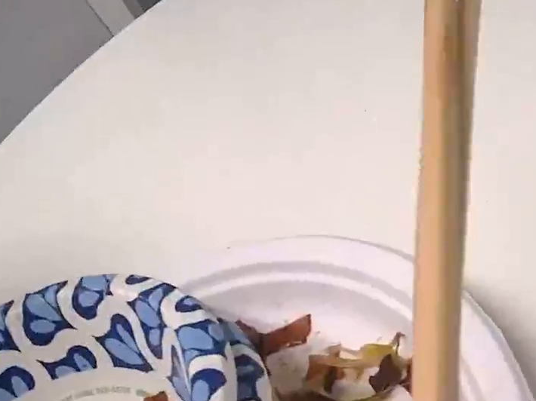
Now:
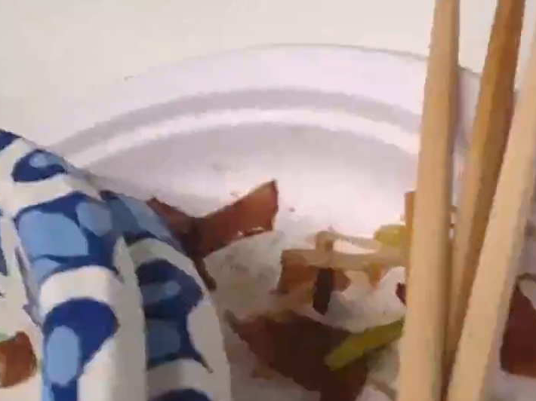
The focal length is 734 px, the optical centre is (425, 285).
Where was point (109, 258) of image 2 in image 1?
[222, 351]
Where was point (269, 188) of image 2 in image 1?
[306, 319]
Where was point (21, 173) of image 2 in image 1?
[179, 307]
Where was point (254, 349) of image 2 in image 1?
out of view
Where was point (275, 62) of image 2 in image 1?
[315, 247]
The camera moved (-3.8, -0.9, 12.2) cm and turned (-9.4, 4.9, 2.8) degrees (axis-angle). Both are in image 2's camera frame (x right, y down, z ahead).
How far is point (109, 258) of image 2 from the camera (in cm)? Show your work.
Same point in image 1: (222, 351)
Lens distortion: too large to triangulate
Estimated depth ≈ 10.8 cm
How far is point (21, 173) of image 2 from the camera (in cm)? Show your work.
Same point in image 1: (179, 307)
Lens distortion: too large to triangulate
Estimated depth ≈ 12.4 cm
